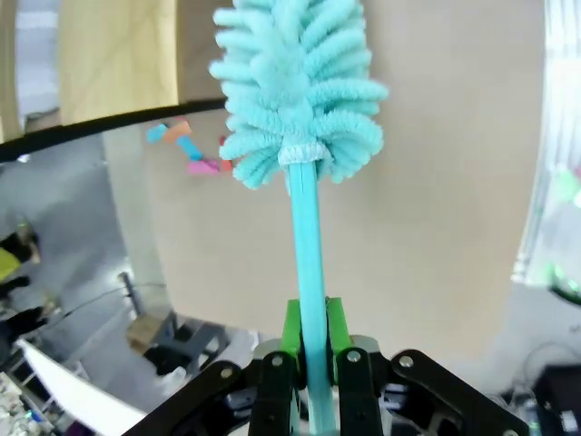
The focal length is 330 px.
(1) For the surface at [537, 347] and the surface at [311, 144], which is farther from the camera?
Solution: surface at [537, 347]
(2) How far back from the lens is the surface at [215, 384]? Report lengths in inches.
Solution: 3.7
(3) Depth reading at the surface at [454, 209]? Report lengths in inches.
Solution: 15.9
